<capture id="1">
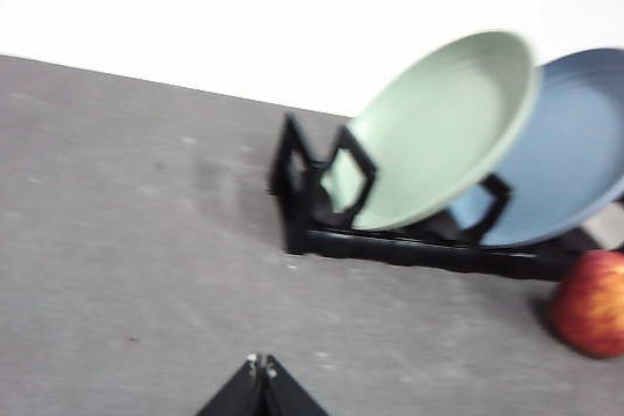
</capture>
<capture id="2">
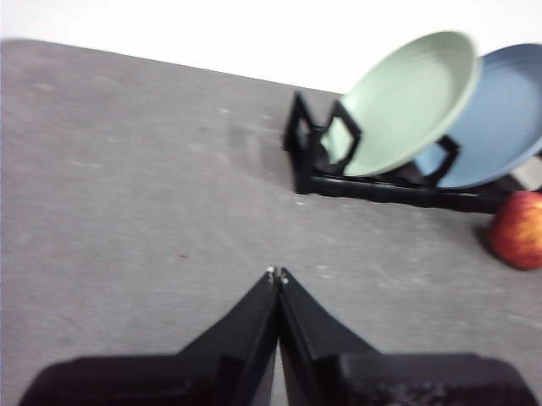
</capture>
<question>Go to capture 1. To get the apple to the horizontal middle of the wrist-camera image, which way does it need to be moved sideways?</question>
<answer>Left.</answer>
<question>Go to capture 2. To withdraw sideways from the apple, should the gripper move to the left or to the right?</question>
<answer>Left.</answer>
